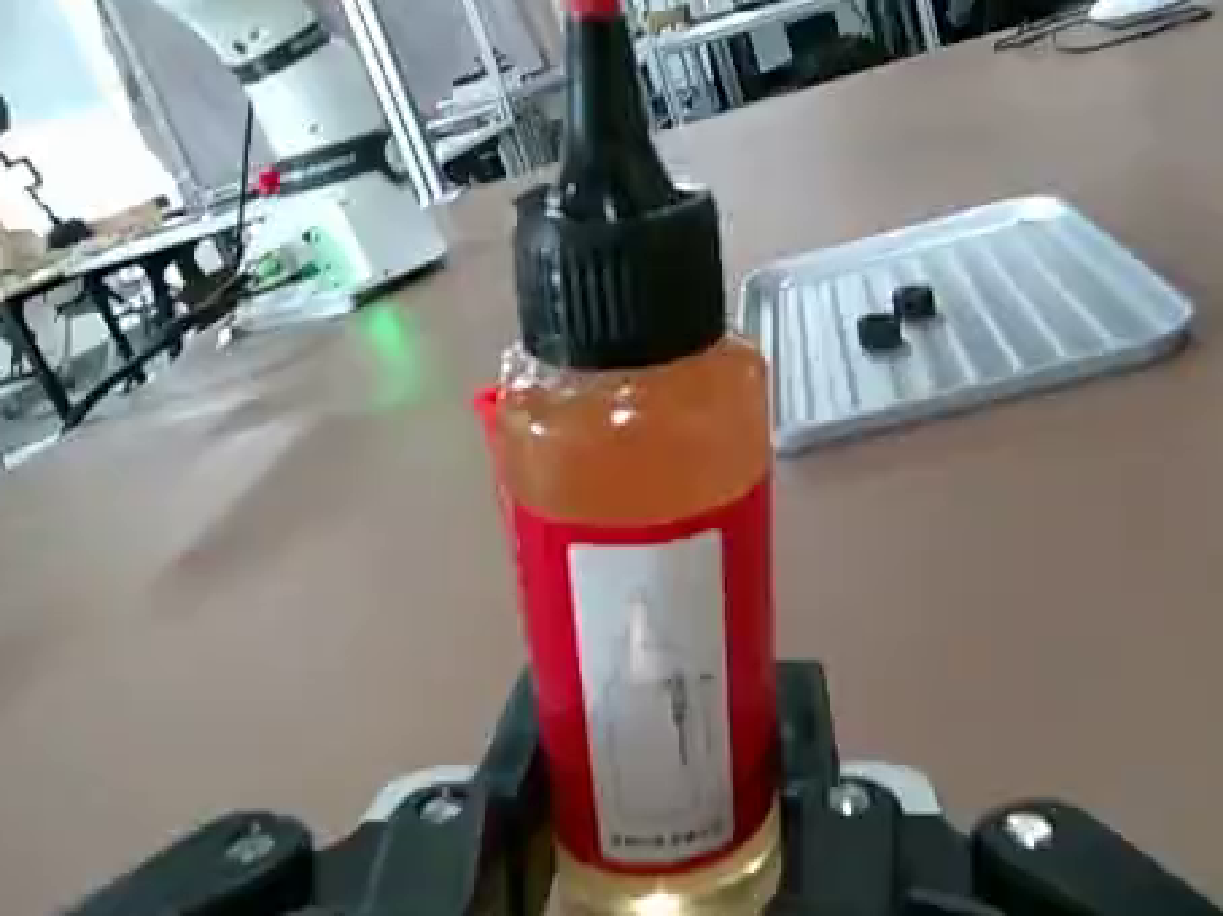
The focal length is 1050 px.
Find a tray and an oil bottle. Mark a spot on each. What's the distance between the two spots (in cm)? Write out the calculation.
Tray: pixel (1046, 305), depth ≈ 49.5 cm
Oil bottle: pixel (629, 429), depth ≈ 10.5 cm
Difference across the image ≈ 16.0 cm
Depth difference = 49.5 − 10.5 = 39.0 cm
Distance = √(difference across the image² + depth difference²) = √(16.0² + 39.0²) = 42.2 cm
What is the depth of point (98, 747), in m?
0.374
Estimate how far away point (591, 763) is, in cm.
11.9
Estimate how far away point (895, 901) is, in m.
0.089
